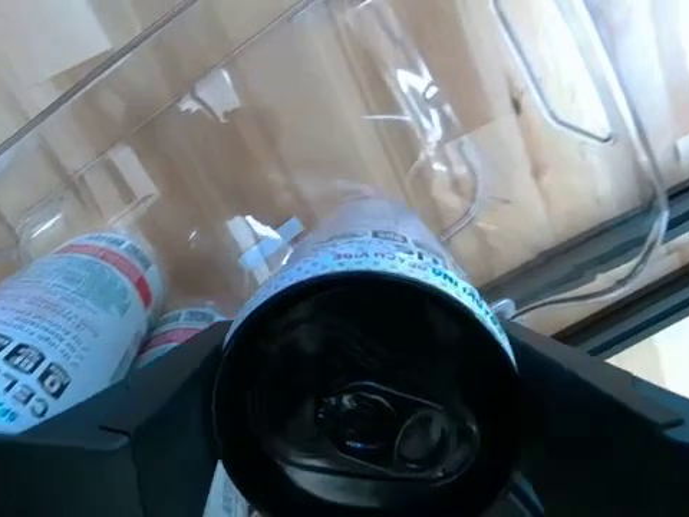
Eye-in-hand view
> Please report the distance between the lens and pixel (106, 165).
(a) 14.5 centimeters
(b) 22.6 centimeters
(b)
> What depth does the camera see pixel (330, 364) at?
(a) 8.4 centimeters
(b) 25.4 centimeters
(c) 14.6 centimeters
(a)
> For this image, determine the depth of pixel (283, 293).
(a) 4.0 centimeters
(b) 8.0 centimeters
(b)
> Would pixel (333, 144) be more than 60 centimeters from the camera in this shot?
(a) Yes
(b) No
(b)
